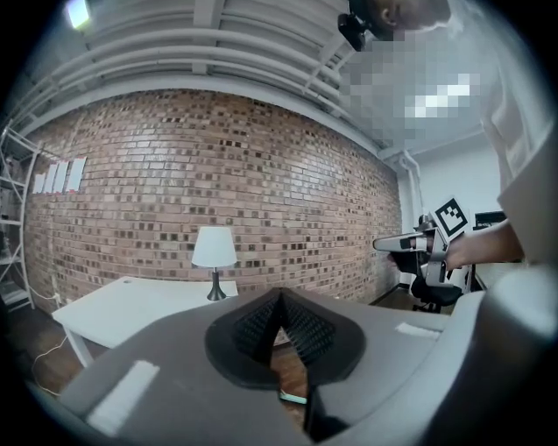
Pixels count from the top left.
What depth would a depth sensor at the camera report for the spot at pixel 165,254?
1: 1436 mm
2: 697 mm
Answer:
2
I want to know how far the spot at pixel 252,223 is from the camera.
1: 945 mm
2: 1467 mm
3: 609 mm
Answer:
1
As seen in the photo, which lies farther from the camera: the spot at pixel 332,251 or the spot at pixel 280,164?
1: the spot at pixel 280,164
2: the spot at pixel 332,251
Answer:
2
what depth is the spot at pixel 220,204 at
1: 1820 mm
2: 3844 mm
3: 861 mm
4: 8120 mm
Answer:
3
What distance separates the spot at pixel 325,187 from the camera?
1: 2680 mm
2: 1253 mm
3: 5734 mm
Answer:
2
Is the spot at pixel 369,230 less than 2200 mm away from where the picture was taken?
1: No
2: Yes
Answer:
2
